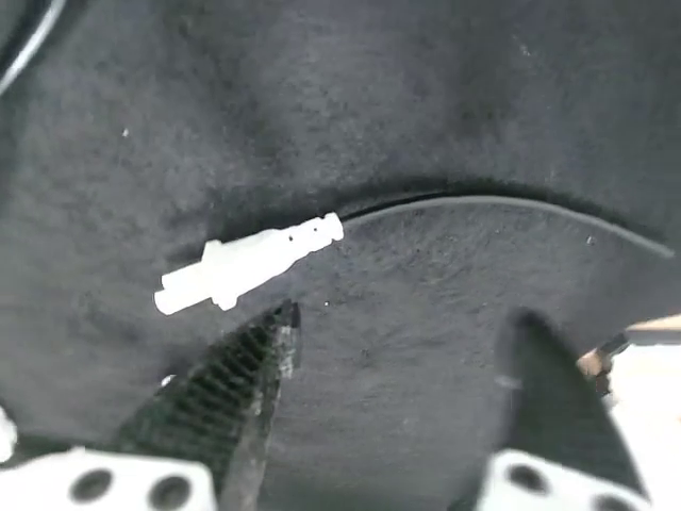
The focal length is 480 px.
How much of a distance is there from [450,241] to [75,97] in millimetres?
113

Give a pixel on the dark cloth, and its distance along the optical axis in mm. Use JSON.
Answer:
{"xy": [427, 139], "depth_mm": 134}

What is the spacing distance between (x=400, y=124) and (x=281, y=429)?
14.2cm

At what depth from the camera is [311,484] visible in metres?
0.243

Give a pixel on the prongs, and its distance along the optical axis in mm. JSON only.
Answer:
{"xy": [308, 232], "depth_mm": 139}

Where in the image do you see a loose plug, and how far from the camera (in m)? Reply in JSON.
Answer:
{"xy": [249, 267], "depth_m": 0.137}

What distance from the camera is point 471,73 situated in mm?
124

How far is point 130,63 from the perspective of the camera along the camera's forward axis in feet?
0.356

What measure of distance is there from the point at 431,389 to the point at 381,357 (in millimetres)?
35

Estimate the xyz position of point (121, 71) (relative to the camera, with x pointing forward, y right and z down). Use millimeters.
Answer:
(109, -48, -40)

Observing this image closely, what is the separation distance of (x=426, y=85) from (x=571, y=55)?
0.039 meters

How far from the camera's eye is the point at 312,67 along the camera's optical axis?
0.381 ft

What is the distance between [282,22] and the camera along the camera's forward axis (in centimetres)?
10.9

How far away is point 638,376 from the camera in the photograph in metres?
0.227

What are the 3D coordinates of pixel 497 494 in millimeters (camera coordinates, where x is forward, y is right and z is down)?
(71, 24, 36)

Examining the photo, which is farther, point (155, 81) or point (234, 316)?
point (234, 316)

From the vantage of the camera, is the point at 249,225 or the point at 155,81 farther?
the point at 249,225

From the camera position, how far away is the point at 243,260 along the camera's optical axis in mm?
136

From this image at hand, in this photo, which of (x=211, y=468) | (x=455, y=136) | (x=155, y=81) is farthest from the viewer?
(x=455, y=136)

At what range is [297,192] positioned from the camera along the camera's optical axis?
0.137m
